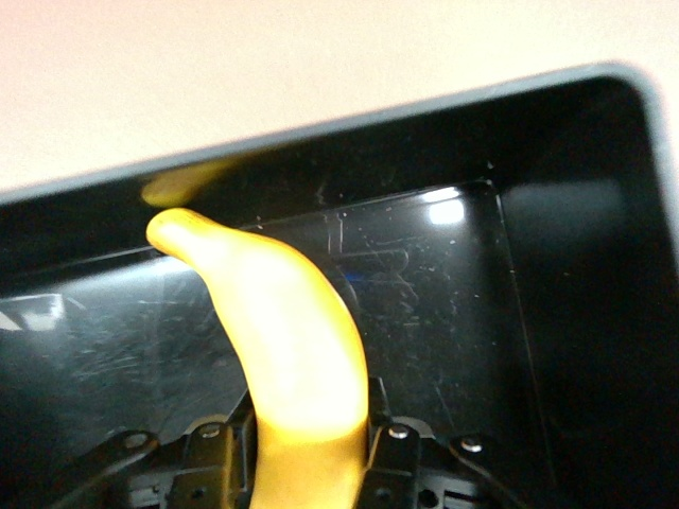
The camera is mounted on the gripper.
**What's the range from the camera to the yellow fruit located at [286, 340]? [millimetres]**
116 mm

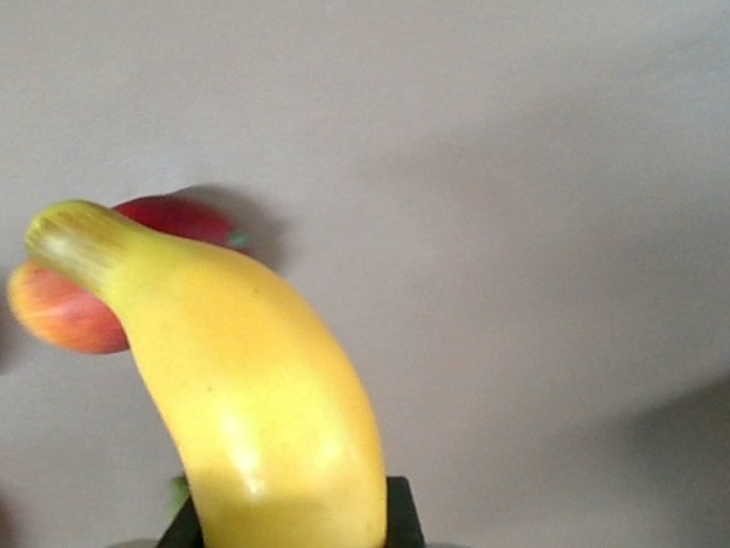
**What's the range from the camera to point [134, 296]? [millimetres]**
127 mm

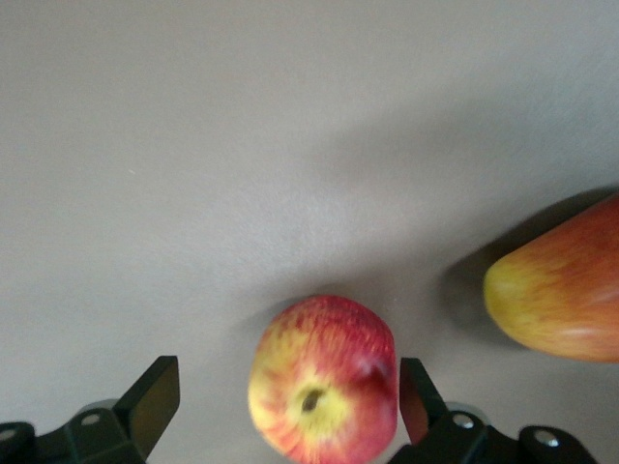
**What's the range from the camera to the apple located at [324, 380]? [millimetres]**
149 mm

